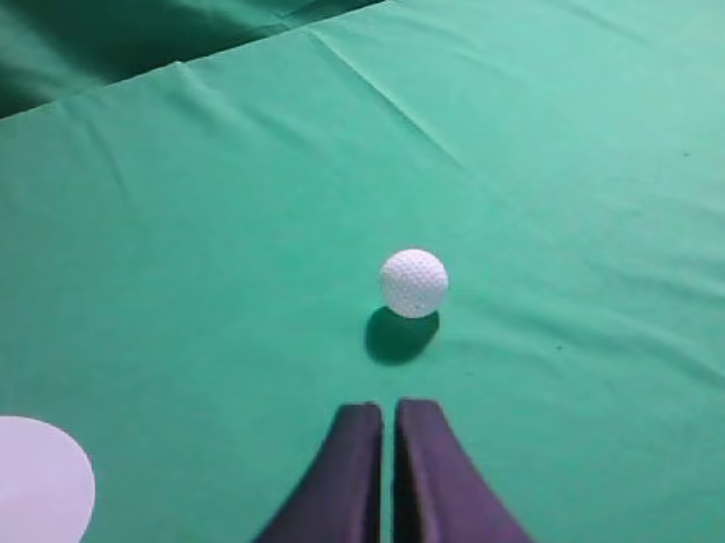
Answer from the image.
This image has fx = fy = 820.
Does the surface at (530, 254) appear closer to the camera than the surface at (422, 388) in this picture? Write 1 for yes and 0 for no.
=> 0
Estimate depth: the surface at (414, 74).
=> 69.5 centimeters
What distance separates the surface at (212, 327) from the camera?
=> 49.0 centimeters
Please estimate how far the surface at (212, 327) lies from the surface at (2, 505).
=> 14.4 centimeters
